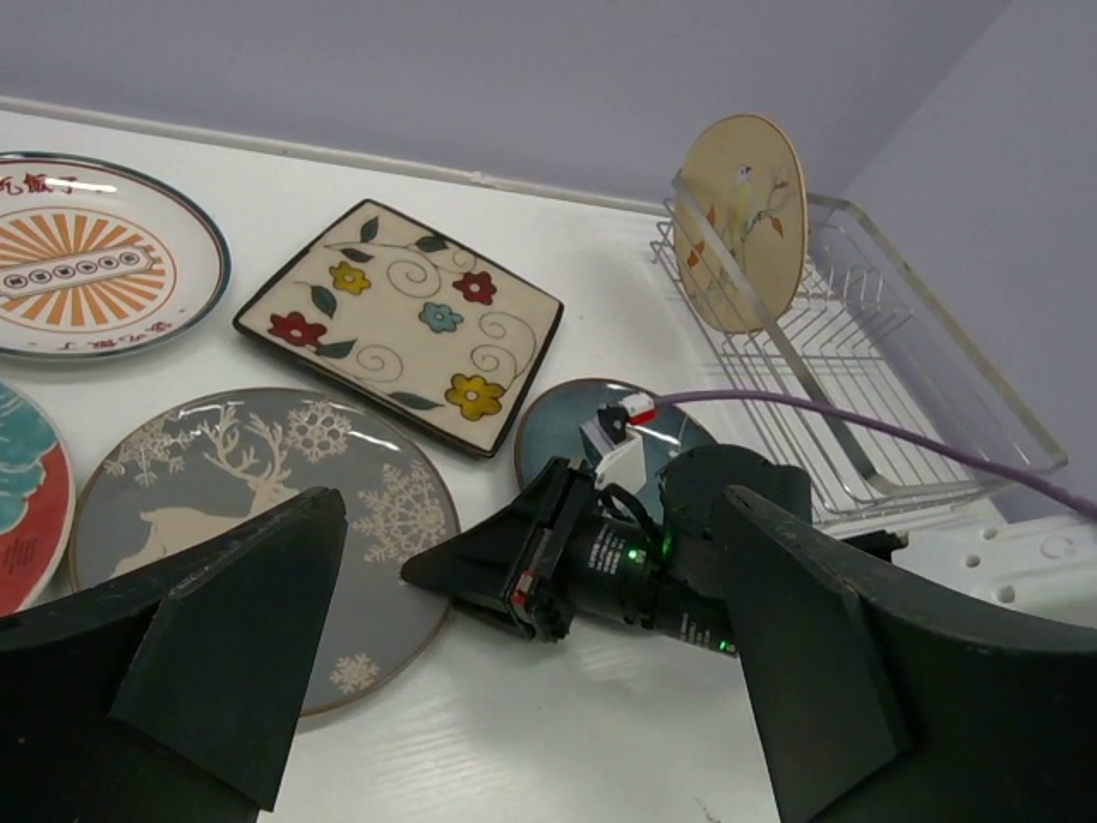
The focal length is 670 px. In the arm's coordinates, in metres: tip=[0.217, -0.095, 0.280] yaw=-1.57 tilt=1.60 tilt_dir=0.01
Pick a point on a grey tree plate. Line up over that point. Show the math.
Grey tree plate: at (223, 458)
Where the gripper would land: (336, 779)
Offset right in the picture ~ -0.106 m
Offset up in the picture ~ 0.169 m
Picture right, in the arm's axes = (cos(yaw), sin(yaw)) = (cos(-1.57), sin(-1.57)) = (0.001, -1.000)
Picture up, in the arm's axes = (-sin(yaw), cos(yaw)) = (1.000, 0.001)
Move = offset right * picture right + offset up * picture up = -0.106 * (0.001, -1.000) + 0.169 * (1.000, 0.001) = (0.169, 0.106) m
Target = tip + move = (0.217, -0.095) + (0.169, 0.106) = (0.386, 0.011) m
Distance to move = sqrt(0.169**2 + 0.106**2) = 0.199 m
Lined up before moving (within 0.02 m)? 0.199 >= 0.02, so no
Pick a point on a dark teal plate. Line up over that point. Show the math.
Dark teal plate: at (551, 424)
Where the gripper would land: (336, 779)
Offset right in the picture ~ 0.111 m
Offset up in the picture ~ 0.262 m
Picture right, in the arm's axes = (cos(yaw), sin(yaw)) = (cos(-1.57), sin(-1.57)) = (0.001, -1.000)
Picture up, in the arm's axes = (-sin(yaw), cos(yaw)) = (1.000, 0.001)
Move = offset right * picture right + offset up * picture up = 0.111 * (0.001, -1.000) + 0.262 * (1.000, 0.001) = (0.262, -0.111) m
Target = tip + move = (0.217, -0.095) + (0.262, -0.111) = (0.479, -0.206) m
Distance to move = sqrt(0.262**2 + (-0.111)**2) = 0.285 m
Lined up before moving (within 0.02 m)? 0.285 >= 0.02, so no
